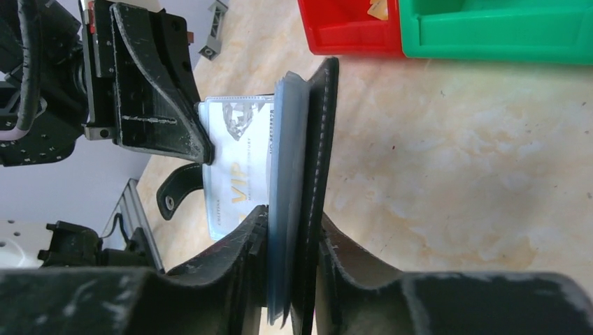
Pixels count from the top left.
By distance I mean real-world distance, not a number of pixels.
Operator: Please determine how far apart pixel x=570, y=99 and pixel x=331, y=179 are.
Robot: 177 millimeters.
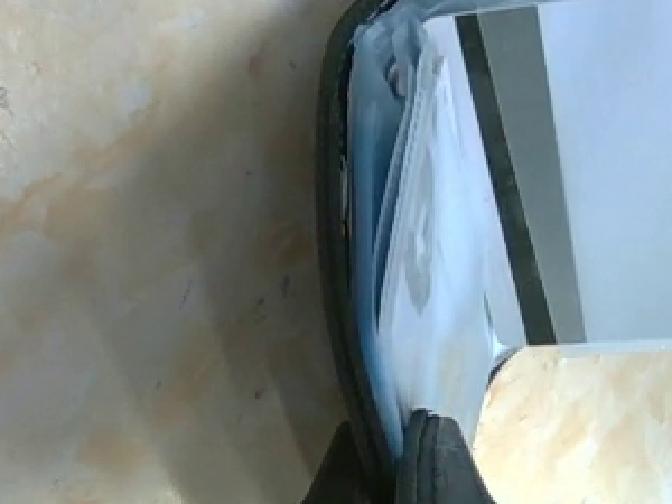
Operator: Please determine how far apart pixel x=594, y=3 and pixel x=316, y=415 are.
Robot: 90 millimeters.
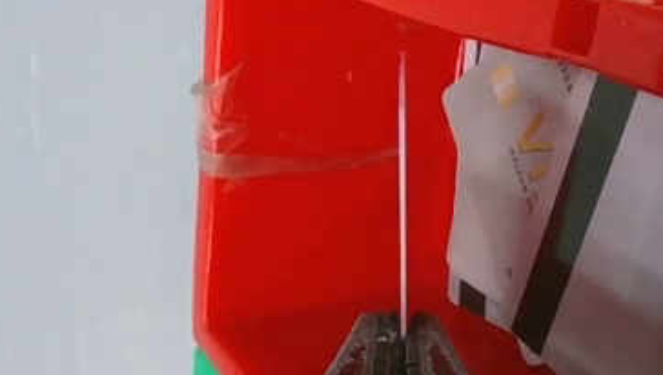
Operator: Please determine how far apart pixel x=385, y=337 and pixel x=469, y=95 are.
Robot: 120 millimeters.
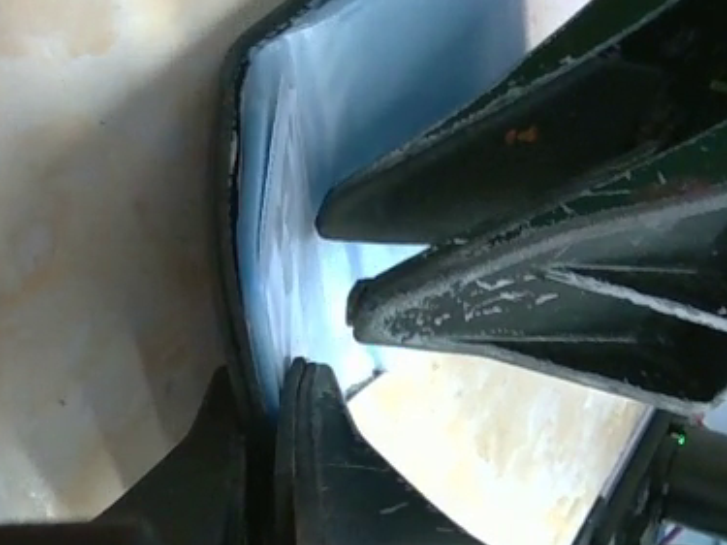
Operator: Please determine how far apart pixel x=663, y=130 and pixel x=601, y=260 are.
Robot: 37 millimeters.
